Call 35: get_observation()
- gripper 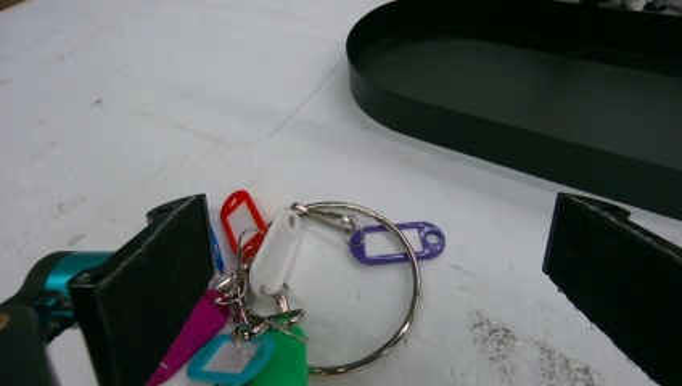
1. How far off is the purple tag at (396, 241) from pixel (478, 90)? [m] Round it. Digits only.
0.14
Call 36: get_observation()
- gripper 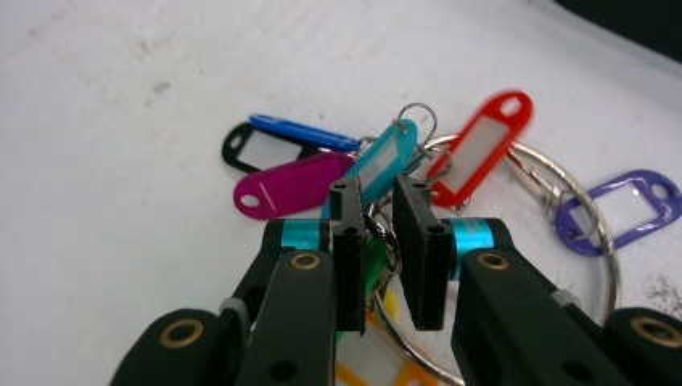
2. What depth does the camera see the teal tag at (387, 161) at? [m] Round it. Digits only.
0.12
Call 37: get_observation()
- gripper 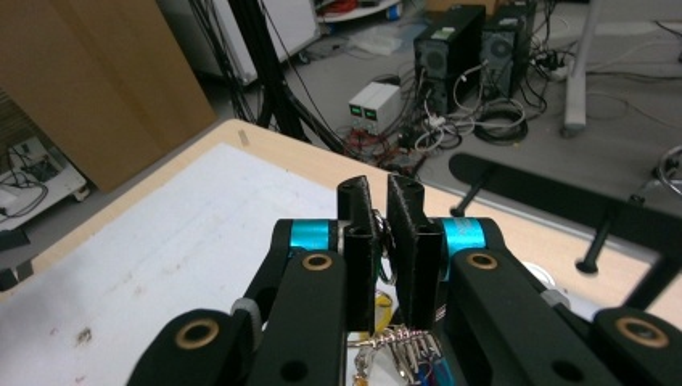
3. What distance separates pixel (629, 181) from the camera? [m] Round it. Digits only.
1.15
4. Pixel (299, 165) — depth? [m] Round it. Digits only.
0.59
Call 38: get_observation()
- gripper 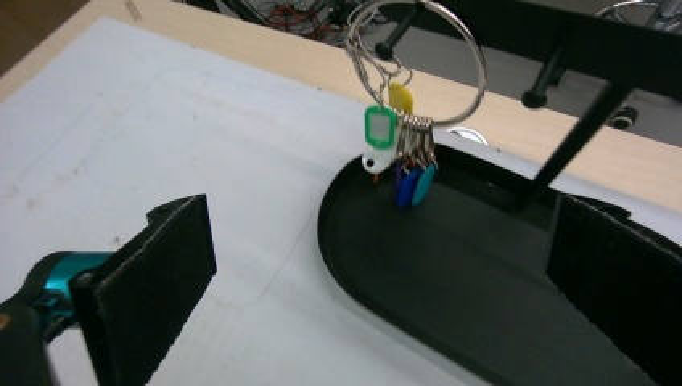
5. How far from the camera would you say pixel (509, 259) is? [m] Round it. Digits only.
0.28
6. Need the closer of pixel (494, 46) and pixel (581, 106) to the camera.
pixel (494, 46)
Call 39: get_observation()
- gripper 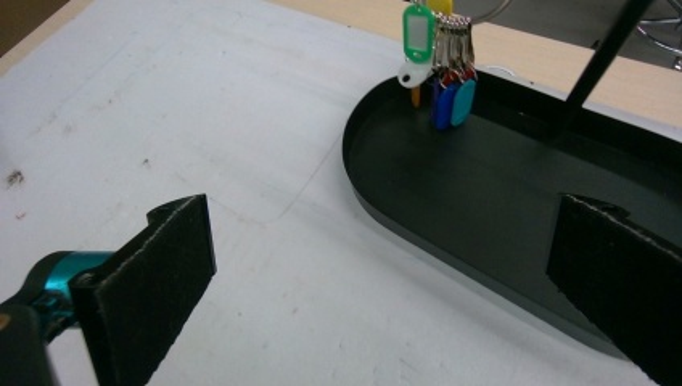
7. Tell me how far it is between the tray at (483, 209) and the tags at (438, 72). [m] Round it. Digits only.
0.11
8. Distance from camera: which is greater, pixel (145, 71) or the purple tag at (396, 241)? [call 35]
pixel (145, 71)
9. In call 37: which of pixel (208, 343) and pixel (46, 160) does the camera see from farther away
pixel (46, 160)
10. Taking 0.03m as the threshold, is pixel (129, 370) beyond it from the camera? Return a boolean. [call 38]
true
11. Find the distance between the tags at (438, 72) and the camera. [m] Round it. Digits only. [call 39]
0.27
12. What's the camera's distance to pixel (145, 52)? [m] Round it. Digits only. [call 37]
1.71
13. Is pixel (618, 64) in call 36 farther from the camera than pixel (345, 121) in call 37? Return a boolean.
false
